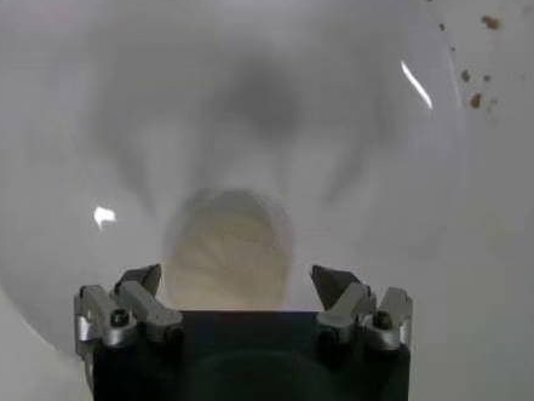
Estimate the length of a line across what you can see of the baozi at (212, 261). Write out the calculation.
Physical span ≈ 8.2 cm
Edges: (167, 261), (288, 261)
Span in pixels = 288 - 167 = 121 px
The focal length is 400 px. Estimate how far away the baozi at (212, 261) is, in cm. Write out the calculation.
Distance from the camera = focal length · physical span / span in pixels = 400 · 8.2 / 121 = 27.1 cm
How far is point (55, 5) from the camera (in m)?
0.231
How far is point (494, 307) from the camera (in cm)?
31.5
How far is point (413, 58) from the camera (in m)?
0.264
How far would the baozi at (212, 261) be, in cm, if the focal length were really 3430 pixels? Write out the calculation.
Distance from the camera = focal length · physical span / span in pixels = 3430 · 8.2 / 121 = 232.4 cm
